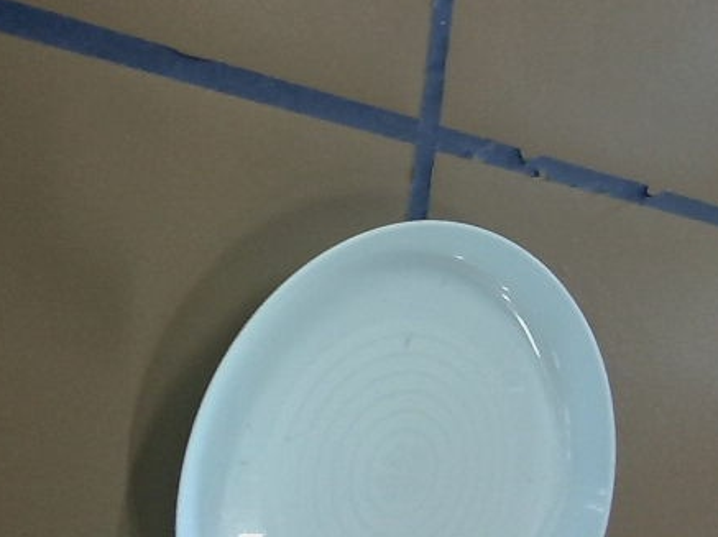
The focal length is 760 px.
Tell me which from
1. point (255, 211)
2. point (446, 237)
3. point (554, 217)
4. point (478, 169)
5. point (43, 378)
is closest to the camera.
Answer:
point (43, 378)

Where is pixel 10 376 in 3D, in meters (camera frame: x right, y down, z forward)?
(-0.100, 0.031, 0.216)

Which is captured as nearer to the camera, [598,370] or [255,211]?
[255,211]

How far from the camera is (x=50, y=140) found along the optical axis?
0.724 ft

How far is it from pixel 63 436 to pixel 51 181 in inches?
2.98

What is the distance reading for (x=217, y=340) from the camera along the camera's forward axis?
0.819ft

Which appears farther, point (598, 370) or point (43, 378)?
point (598, 370)

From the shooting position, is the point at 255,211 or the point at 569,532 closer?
the point at 255,211

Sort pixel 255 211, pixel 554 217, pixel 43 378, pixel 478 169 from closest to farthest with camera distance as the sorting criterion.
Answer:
pixel 43 378
pixel 255 211
pixel 478 169
pixel 554 217

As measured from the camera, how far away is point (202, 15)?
24.5 cm

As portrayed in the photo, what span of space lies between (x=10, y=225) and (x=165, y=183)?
4.8 cm

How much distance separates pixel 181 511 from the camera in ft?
0.749

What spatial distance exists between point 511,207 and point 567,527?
135mm

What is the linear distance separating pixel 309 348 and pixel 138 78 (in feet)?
0.346

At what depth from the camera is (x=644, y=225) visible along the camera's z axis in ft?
1.189

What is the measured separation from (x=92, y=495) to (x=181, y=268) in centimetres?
7.4

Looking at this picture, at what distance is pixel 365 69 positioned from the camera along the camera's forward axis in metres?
0.279

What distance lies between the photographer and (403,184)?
0.947 feet

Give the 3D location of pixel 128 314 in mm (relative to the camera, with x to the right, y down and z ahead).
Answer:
(-71, 14, 234)

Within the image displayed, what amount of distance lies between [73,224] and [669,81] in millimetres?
286

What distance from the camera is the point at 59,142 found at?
222 mm

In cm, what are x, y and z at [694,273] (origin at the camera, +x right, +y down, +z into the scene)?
(16.3, 0.2, 38.2)

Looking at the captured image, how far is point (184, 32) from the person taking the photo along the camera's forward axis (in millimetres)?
242
